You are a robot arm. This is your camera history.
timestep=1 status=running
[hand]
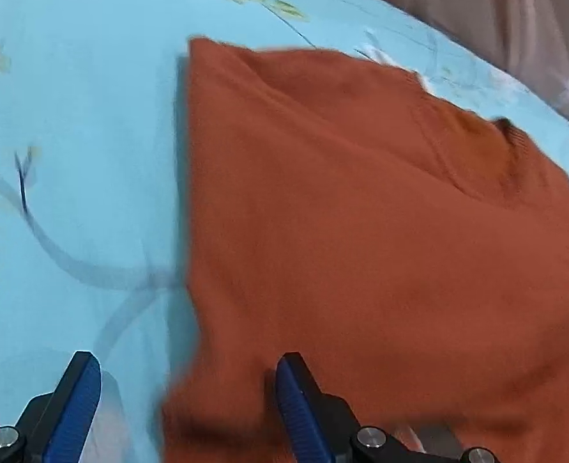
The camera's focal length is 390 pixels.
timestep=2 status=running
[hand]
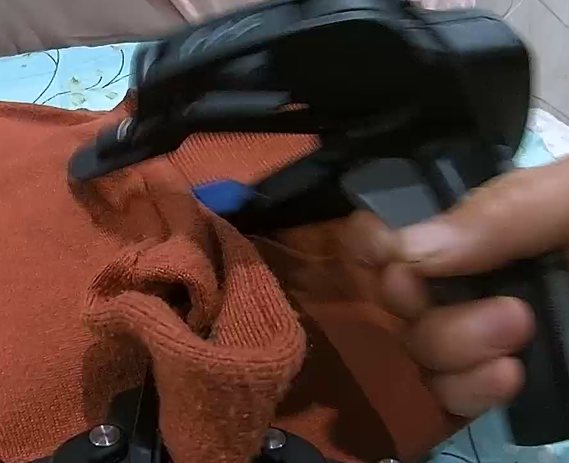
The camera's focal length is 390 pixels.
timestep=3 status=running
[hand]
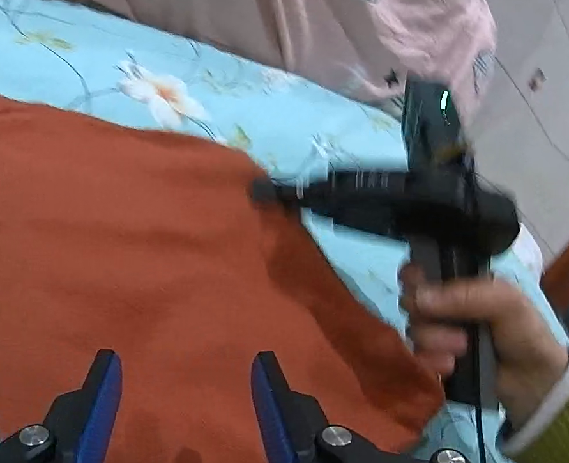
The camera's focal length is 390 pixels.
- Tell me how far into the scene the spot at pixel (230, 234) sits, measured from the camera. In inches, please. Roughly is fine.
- Estimated at 10 in.
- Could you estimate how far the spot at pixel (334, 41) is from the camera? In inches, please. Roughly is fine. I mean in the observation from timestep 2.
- 4 in, roughly.
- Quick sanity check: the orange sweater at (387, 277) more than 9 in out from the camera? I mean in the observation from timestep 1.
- No.
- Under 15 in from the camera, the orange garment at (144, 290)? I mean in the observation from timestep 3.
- Yes.
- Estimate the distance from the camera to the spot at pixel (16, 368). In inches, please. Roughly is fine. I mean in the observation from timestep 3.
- Estimated at 5 in.
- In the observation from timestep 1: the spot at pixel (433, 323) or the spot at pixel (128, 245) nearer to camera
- The spot at pixel (128, 245) is the nearer one.
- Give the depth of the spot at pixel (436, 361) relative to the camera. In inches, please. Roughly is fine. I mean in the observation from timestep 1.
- Its depth is about 6 in.
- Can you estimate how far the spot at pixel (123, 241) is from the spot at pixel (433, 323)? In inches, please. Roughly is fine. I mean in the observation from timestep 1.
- It comes to 5 in.
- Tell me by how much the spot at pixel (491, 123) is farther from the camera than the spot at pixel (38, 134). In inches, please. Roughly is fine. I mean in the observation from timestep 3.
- It's 45 in deeper.
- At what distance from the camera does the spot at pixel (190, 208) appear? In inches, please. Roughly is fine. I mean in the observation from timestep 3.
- About 10 in.
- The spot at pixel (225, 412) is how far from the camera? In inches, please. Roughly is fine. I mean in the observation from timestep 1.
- It's roughly 4 in from the lens.
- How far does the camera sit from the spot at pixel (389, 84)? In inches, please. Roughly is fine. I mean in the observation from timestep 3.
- Roughly 29 in from the viewpoint.
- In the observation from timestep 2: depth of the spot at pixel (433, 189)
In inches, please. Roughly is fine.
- Somewhere near 5 in.
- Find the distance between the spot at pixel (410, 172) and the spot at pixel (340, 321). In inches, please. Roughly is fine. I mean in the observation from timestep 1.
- Around 5 in.
